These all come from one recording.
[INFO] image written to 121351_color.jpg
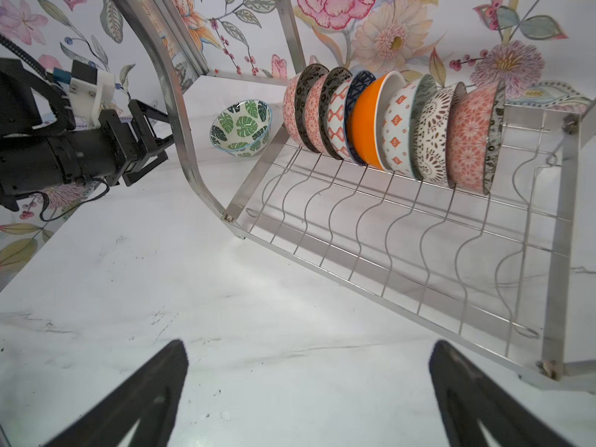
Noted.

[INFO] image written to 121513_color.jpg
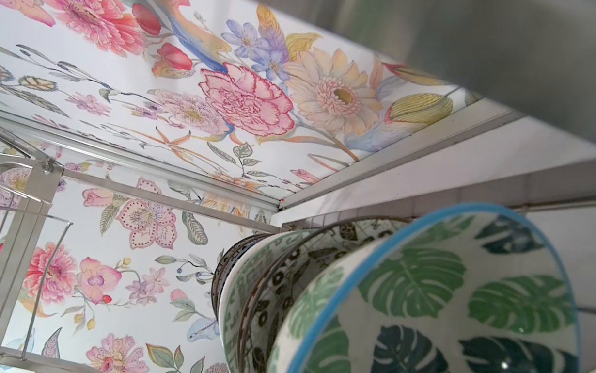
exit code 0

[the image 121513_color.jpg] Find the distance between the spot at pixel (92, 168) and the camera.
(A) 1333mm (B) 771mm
(B) 771mm
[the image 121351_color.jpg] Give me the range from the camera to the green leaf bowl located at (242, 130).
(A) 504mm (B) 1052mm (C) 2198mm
(A) 504mm
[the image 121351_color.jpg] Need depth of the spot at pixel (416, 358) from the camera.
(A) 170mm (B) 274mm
(B) 274mm
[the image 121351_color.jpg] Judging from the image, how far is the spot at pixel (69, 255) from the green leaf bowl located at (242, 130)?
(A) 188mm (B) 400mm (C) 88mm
(B) 400mm
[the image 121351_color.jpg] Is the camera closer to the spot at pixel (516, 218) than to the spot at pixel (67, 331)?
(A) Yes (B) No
(A) Yes
